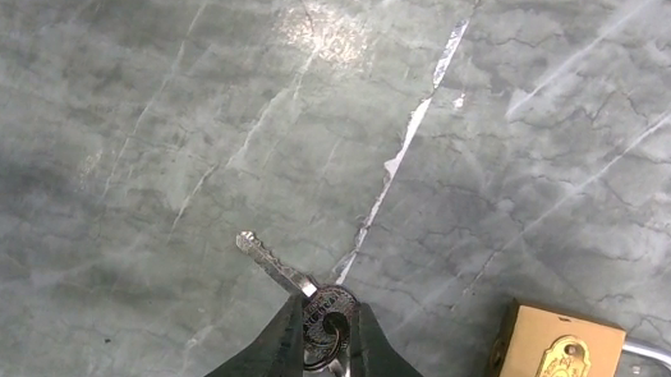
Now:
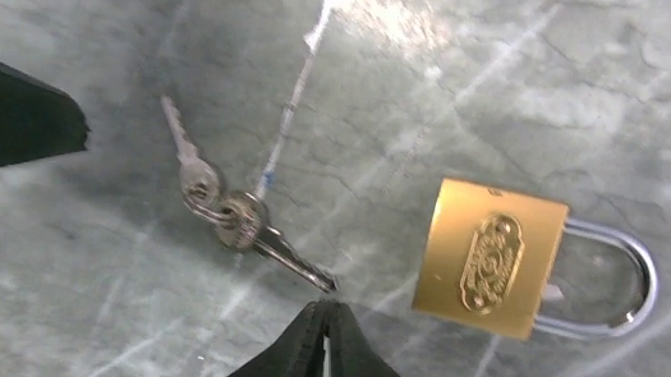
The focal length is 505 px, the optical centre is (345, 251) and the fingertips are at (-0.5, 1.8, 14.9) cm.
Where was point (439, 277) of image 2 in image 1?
out of view
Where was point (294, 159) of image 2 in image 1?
[366, 274]
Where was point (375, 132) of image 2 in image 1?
[447, 254]
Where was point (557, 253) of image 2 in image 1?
[615, 372]
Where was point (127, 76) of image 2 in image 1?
[187, 182]
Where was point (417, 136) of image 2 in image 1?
[487, 259]
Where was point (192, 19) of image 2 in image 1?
[267, 135]
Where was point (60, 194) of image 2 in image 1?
[96, 296]
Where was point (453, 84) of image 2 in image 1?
[523, 217]
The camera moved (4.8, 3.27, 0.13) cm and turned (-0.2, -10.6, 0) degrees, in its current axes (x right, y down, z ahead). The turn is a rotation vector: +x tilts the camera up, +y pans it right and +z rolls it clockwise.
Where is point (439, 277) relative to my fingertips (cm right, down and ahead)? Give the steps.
Match in image 1: out of view, so can't triangulate
Depth by eye ≈ 13.0 cm
Right of the camera = (x − centre x) × depth / focal length = (439 − 345) × 13.0 / 505 = 2.4 cm
Down from the camera = (y − centre y) × depth / focal length = (277 − 251) × 13.0 / 505 = 0.7 cm
From the fingertips = (right, down, depth) − fingertips = (2.4, 0.7, 13.0) − (-0.5, 1.8, 14.9) = (2.9, -1.1, -1.9) cm
Between the fingers? no
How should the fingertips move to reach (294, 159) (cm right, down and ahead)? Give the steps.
Match in image 1: (366, 274)
Lens distortion: small
Without the rotation = (366, 274) rotated by (0.2, 10.6, 0) degrees = (461, 273)
Disparity in x = 461 − 294 = 167 px
Pixels from centre = 461 − 345 = 116 px
Depth = (focal length × move right − pixels from centre × move ahead) / disparity = (505 × 4.8 − 116 × 0.13) / 167 = (2424 − 15.08) / 167 = 2408.92 / 167 = 14.4 cm
Right of the camera = (x − centre x) × depth / focal length = (294 − 345) × 14.4 / 505 = -1.5 cm
Down from the camera = (y − centre y) × depth / focal length = (159 − 251) × 14.4 / 505 = -2.6 cm
From the fingertips = (right, down, depth) − fingertips = (-1.5, -2.6, 14.4) − (-0.5, 1.8, 14.9) = (-1.0, -4.4, -0.5) cm
Between the fingers? no
